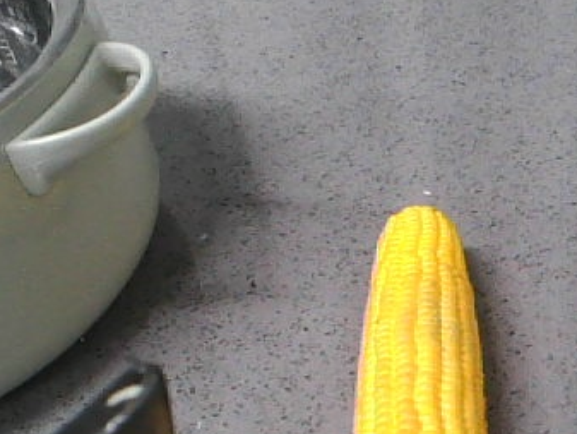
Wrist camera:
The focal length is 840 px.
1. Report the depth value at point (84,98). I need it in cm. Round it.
~35 centimeters
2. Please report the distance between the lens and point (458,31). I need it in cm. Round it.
~56 centimeters
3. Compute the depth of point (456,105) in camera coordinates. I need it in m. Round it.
~0.50 meters
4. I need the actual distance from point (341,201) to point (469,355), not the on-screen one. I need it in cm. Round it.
~16 centimeters
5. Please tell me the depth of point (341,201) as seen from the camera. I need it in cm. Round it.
~45 centimeters
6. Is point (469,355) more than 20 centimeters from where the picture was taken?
yep
